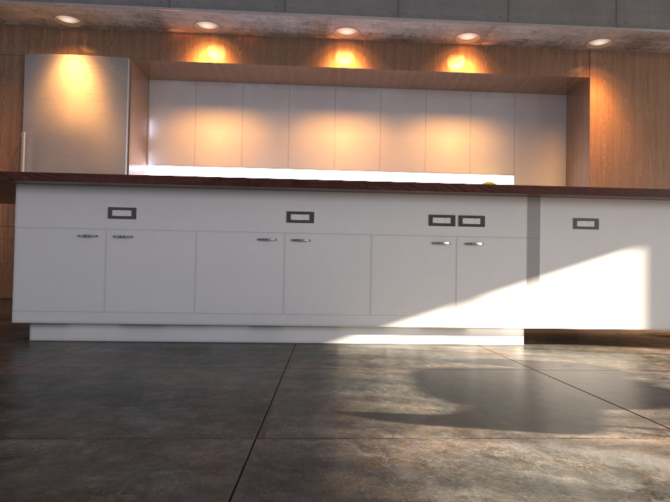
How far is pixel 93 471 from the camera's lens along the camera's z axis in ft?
3.78

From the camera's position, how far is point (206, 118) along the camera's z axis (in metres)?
6.07

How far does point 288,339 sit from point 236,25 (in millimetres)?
3318

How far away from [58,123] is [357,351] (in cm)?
399

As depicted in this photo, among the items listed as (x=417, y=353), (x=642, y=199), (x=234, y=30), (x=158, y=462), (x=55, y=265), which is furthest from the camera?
(x=234, y=30)

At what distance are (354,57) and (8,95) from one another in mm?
3275

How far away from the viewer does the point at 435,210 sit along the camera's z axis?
138 inches

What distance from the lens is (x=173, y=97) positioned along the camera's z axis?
6.05m

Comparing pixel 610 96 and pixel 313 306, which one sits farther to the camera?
pixel 610 96

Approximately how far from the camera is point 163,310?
11.1 ft

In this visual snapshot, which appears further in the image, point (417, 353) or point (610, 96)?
point (610, 96)

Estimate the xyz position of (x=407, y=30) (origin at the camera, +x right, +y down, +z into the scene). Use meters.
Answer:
(0.45, -2.17, 5.39)

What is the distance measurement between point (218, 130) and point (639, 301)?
14.4 ft

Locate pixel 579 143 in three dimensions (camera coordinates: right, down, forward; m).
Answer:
(2.27, -1.24, 5.98)

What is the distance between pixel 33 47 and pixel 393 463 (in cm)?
579

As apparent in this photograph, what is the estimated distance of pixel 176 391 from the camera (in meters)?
1.96

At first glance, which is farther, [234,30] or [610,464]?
[234,30]

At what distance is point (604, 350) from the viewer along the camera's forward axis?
11.1ft

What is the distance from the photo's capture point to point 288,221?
344 centimetres

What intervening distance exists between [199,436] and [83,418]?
1.30 feet

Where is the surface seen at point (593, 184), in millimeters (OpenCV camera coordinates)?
(2310, -789, 5736)

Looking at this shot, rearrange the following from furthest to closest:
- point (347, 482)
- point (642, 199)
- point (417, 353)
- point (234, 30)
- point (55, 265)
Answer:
point (234, 30) → point (642, 199) → point (55, 265) → point (417, 353) → point (347, 482)

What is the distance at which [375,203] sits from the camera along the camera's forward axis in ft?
11.4
